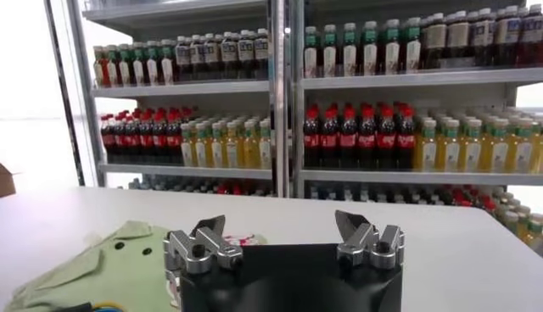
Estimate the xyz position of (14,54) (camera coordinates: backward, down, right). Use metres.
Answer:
(-2.014, -0.748, -1.891)

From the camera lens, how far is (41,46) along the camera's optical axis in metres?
1.948

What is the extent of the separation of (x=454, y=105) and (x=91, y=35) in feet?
6.571

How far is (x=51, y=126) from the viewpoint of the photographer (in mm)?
2071

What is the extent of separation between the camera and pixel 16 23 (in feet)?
6.409

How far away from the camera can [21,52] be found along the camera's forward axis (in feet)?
6.551

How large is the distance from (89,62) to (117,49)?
0.726 metres

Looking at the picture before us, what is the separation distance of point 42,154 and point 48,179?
7.83 inches

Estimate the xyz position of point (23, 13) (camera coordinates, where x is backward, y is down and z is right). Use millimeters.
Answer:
(-1922, -1000, -1742)

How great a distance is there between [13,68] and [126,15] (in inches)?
63.09

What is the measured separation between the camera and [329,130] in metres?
1.048

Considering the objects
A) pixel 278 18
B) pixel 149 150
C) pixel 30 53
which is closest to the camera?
pixel 278 18

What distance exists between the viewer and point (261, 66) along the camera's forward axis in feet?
3.434

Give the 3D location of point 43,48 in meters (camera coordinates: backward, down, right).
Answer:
(-1.952, -0.769, -1.634)

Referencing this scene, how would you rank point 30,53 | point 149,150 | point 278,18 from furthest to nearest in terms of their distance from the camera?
point 30,53 > point 149,150 > point 278,18

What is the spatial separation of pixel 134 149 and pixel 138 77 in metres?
0.321

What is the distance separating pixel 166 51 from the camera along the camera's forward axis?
1107 mm

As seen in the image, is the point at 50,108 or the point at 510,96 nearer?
the point at 510,96

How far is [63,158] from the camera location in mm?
2114

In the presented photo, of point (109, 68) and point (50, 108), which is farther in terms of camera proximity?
point (50, 108)

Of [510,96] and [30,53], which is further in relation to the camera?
[30,53]

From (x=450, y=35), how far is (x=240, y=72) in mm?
734

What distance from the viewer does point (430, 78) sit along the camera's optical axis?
2.992ft
